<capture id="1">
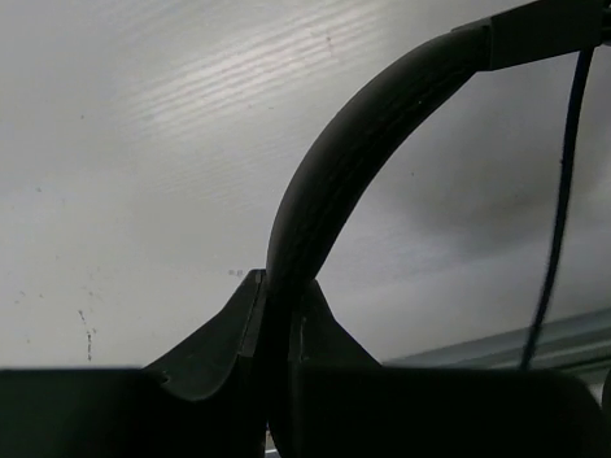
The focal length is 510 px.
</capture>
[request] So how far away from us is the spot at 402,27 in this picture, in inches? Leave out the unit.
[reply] 9.7
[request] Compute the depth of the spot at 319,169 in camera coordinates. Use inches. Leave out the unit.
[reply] 4.3
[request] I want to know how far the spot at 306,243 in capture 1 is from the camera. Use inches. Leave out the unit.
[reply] 4.4
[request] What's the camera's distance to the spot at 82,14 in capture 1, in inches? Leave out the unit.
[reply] 10.7
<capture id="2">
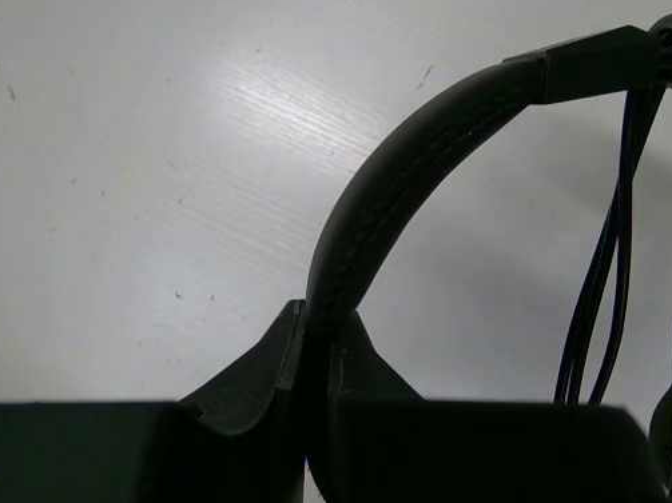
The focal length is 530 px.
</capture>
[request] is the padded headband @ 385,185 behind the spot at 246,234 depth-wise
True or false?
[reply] False
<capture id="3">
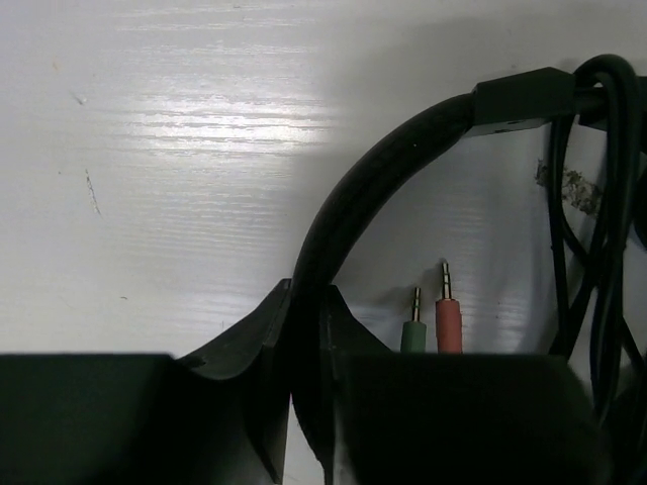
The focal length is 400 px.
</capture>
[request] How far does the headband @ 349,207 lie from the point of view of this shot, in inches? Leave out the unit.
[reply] 4.3
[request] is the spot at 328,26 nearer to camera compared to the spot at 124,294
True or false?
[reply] True
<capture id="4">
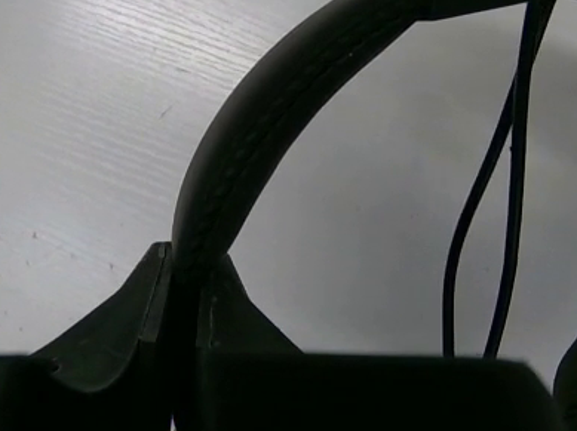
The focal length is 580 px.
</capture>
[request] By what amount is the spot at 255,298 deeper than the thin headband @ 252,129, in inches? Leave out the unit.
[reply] 9.3
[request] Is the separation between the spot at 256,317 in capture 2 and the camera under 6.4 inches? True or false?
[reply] False
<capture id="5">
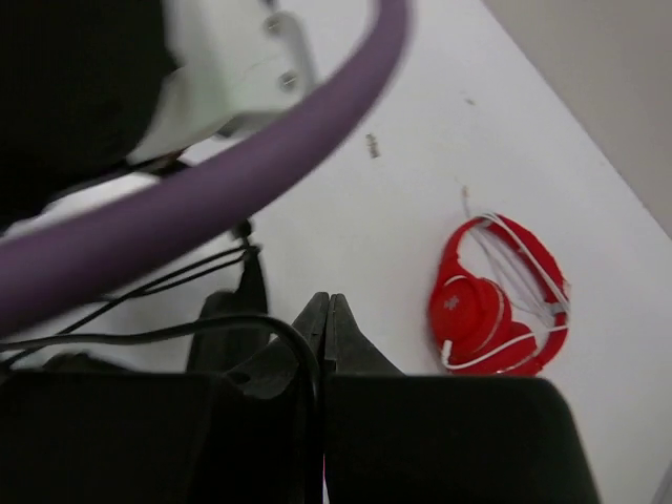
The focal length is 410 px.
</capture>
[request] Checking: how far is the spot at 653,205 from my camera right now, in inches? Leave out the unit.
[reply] 24.0
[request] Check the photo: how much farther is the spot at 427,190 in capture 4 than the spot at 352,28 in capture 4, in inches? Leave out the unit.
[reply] 8.8
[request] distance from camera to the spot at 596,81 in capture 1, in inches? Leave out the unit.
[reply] 9.4
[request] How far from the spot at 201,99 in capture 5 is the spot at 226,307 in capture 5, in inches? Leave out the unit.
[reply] 6.4
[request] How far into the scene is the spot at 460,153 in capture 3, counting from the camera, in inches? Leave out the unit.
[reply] 5.3
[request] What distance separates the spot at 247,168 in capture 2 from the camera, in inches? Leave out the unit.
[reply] 14.2
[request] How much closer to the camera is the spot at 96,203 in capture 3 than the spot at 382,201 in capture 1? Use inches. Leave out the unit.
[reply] 5.0
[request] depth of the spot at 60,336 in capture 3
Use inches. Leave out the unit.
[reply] 6.8
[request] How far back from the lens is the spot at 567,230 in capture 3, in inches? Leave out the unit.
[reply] 5.5
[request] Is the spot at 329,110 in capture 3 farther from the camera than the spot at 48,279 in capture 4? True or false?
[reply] False
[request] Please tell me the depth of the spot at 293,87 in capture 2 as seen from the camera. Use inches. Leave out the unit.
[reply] 13.7
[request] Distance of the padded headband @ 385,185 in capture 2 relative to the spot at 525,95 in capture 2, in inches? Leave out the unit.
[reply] 1.3
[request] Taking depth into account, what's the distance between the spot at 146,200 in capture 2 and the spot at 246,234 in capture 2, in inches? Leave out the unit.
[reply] 3.0
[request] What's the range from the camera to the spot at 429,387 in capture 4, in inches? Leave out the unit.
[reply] 1.3
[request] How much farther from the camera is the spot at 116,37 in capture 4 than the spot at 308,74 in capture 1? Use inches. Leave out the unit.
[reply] 1.9
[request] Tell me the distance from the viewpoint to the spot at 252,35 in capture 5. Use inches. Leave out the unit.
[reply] 5.3
